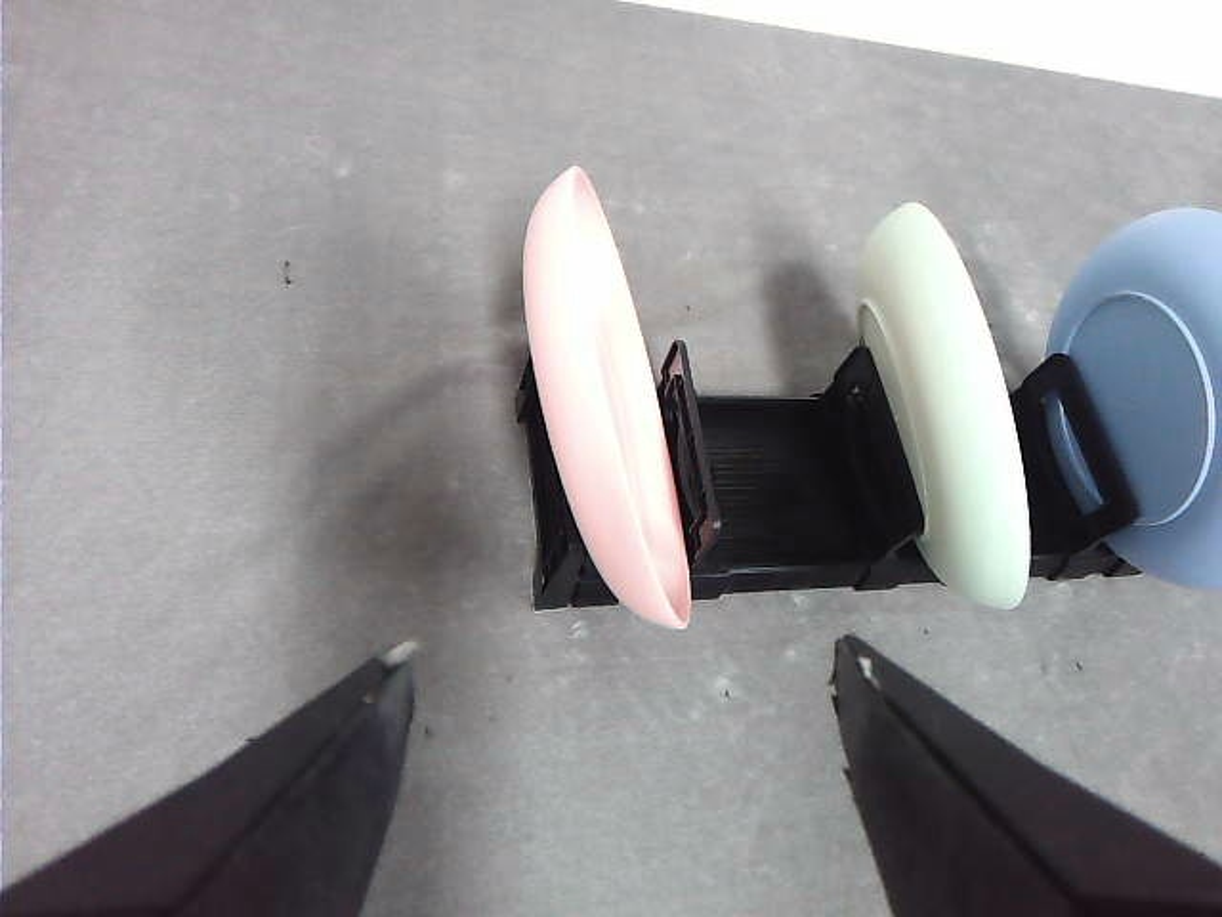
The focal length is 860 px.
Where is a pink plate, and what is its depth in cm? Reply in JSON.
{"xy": [587, 344], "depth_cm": 28.8}
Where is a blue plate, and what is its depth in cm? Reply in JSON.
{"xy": [1138, 319], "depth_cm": 44.1}
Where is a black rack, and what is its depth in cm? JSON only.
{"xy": [795, 488], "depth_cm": 49.2}
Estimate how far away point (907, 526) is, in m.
0.422
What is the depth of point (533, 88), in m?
0.601
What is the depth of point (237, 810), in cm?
8.1
